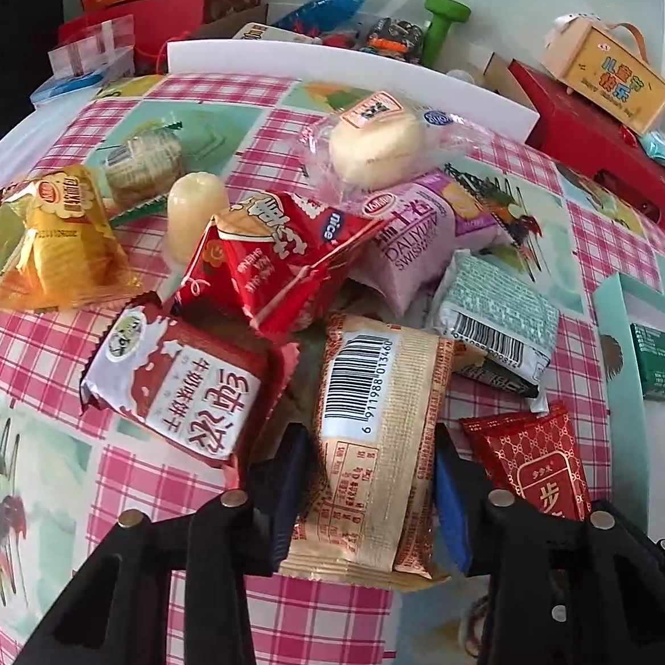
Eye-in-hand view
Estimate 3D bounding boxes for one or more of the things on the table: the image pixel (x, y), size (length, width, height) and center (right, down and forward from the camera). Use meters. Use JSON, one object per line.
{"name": "red snack bag", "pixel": [284, 257], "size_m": [0.063, 0.052, 0.048], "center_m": [-0.021, -0.025, 0.137]}

